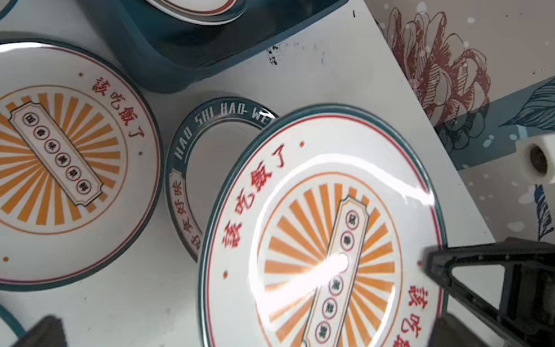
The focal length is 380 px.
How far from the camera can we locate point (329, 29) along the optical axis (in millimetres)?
570

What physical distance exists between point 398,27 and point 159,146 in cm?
55.9

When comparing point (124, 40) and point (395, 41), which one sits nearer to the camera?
point (124, 40)

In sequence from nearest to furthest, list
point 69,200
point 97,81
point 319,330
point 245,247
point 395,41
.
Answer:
1. point 245,247
2. point 319,330
3. point 69,200
4. point 97,81
5. point 395,41

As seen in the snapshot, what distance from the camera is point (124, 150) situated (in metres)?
0.319

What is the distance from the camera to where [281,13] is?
50.0 cm

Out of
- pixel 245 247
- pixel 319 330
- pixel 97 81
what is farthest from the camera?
pixel 97 81

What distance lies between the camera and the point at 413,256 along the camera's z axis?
0.280m

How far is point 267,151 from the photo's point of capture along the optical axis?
0.696 ft

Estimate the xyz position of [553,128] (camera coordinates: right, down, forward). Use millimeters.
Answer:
(418, -69, 615)

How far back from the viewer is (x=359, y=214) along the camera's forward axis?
10.21 inches

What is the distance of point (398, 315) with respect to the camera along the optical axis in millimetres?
272

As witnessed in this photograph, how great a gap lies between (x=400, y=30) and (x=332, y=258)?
589mm

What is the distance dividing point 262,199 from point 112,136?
17.1 centimetres

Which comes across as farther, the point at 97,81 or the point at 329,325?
the point at 97,81

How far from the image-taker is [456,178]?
2.180ft

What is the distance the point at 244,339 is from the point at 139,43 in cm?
20.8

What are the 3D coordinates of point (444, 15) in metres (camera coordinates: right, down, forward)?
(0.286, -0.256, 0.649)

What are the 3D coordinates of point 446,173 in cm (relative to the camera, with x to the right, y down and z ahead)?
(27.2, -0.6, 65.1)

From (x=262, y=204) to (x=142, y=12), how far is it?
10.17 inches

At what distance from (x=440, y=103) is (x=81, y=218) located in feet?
2.095

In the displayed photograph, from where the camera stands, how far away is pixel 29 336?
3.30 inches

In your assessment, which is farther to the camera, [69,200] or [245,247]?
[69,200]
